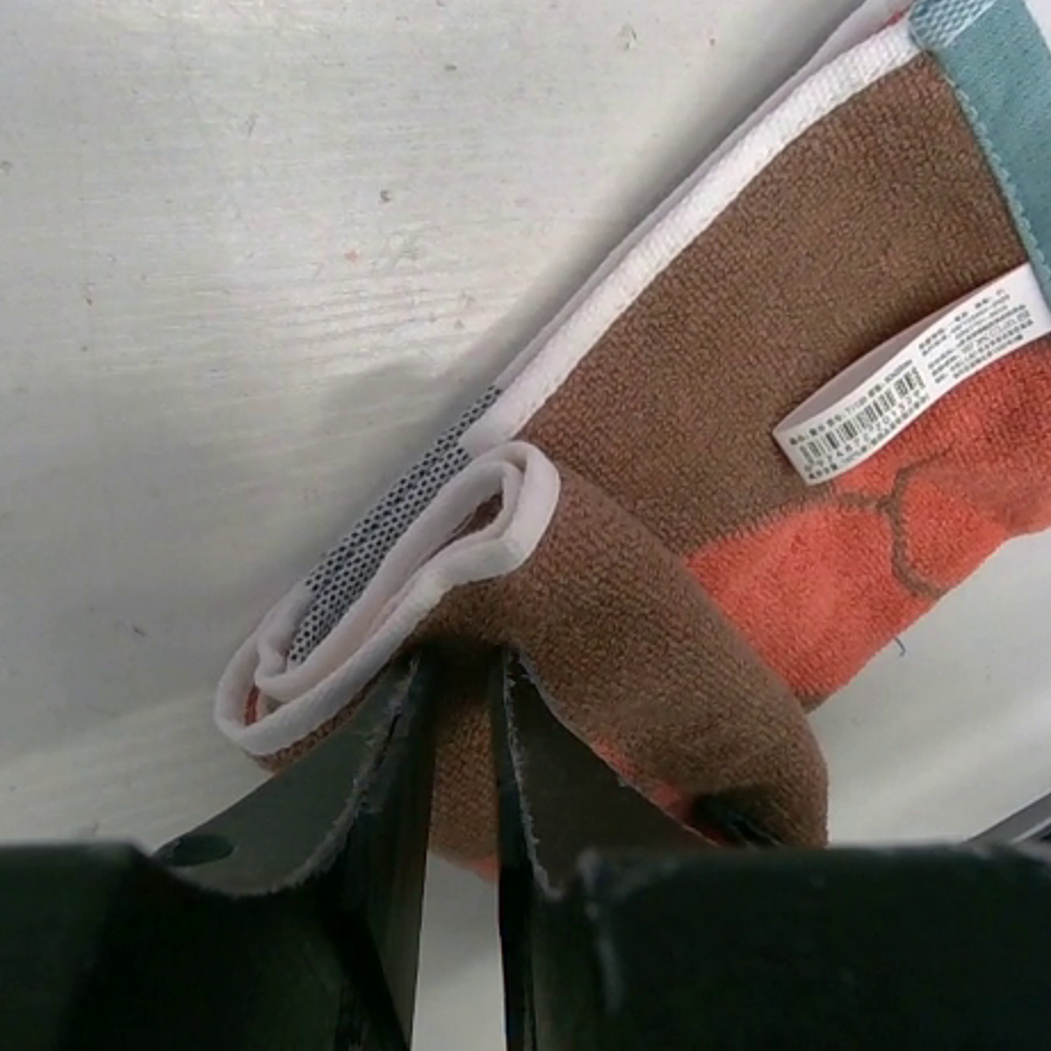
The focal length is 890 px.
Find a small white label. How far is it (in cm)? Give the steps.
Position in the image: (881, 390)
Opposite edges: (789, 460), (1037, 289)
Size in pixels = √((1037 - 789)² + (460 - 289)²) = 301 px
Physical size ≈ 6.1 cm
Depth = focal length · physical size / size in pixels = 890 · 6.1 / 301 = 18.0 cm
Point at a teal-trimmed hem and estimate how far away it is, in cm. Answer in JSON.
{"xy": [972, 23], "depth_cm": 15.2}
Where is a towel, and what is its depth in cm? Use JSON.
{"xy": [614, 520], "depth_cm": 14.4}
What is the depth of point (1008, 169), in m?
0.17
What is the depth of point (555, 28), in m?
0.13
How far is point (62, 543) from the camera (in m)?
0.13
